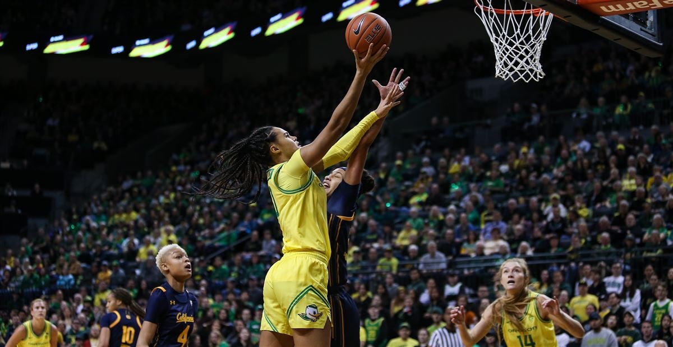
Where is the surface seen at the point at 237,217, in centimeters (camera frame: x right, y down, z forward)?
(-216, 97, 1911)

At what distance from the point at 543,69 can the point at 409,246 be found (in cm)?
760

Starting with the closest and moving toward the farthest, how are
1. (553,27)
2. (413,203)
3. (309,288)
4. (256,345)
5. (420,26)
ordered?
(309,288) < (256,345) < (413,203) < (553,27) < (420,26)

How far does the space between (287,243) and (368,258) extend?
398 inches

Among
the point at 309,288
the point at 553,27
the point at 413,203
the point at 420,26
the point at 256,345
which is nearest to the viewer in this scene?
the point at 309,288

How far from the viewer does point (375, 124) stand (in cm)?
515

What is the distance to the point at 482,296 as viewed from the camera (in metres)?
11.8

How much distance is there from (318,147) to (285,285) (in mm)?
773

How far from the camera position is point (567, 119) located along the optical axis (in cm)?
1769

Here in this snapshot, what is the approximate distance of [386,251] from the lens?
14.0m

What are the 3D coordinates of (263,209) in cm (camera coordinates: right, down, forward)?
(-161, 80, 1922)

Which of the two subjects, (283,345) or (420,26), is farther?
(420,26)

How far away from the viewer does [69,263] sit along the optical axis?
19188 millimetres

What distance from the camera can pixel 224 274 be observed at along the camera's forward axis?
53.5 feet

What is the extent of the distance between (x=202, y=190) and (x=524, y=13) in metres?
3.73

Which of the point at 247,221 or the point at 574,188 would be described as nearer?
the point at 574,188

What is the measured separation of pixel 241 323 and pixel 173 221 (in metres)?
8.10

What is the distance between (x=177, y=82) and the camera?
30469 millimetres

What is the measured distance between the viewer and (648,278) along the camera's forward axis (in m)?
11.0

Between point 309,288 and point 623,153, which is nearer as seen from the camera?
point 309,288

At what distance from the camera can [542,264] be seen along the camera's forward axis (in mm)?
12609

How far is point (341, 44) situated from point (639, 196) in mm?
14984

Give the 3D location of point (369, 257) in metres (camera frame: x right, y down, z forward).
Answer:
(0.55, 1.39, 14.46)
